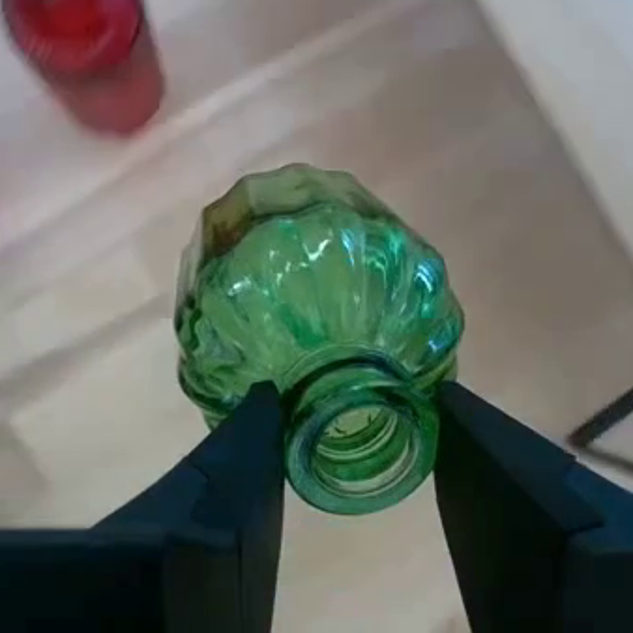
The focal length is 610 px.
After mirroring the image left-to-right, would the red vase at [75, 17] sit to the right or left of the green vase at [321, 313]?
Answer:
right
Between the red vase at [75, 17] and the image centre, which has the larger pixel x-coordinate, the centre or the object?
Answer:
the centre
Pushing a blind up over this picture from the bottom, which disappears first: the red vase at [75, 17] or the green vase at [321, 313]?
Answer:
the green vase
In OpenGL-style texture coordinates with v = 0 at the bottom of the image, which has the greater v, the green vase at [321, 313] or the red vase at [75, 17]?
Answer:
the red vase
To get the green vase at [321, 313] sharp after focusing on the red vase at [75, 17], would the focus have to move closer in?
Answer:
yes
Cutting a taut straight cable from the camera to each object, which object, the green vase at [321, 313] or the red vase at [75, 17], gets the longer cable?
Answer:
the red vase
